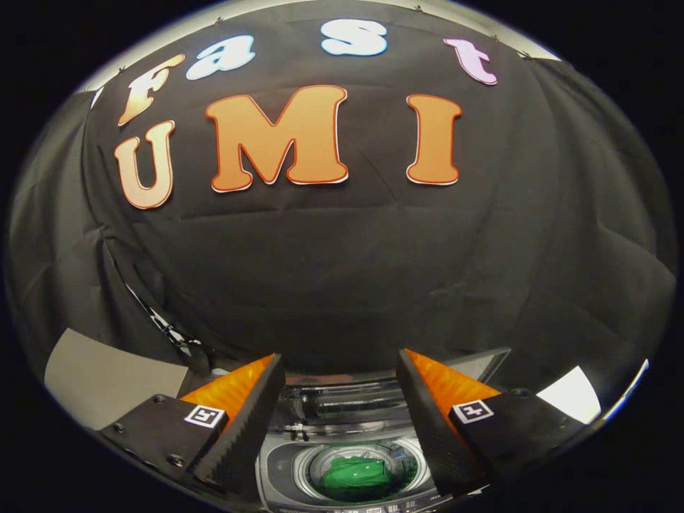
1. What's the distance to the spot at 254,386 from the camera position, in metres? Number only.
0.098
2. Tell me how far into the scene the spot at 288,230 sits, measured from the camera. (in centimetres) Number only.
63.0
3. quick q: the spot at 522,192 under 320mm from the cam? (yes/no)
no
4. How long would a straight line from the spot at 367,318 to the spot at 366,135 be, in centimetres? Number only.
68.4
